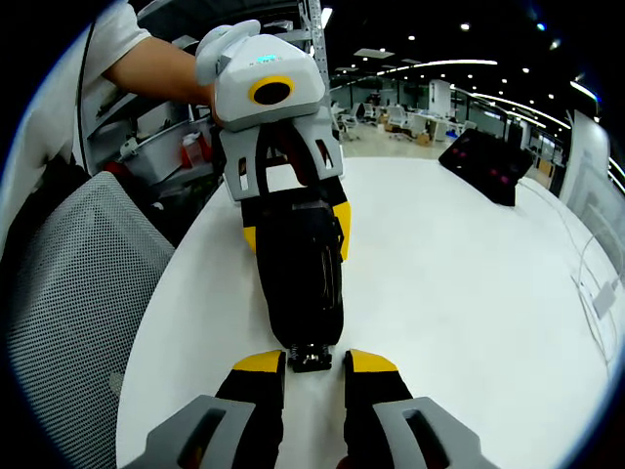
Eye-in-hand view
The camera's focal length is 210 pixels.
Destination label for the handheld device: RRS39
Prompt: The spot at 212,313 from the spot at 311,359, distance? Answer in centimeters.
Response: 9.3

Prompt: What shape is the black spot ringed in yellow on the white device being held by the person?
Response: It is oval.

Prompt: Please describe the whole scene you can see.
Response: A person's arm reaches in from the left, holding a white, grey and black gripper-like device over a white table, with its tip close to your own gripper. A dark device stands on the far side of the table, and a grey mesh chair and storage shelves are on the left. Behind them is a large open office with desks, chairs and ceiling lights.

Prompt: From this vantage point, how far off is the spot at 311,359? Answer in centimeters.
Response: 11.2

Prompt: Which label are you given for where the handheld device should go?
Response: The handheld device should go to RRS39.

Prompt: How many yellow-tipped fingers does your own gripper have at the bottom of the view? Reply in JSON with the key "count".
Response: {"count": 2}

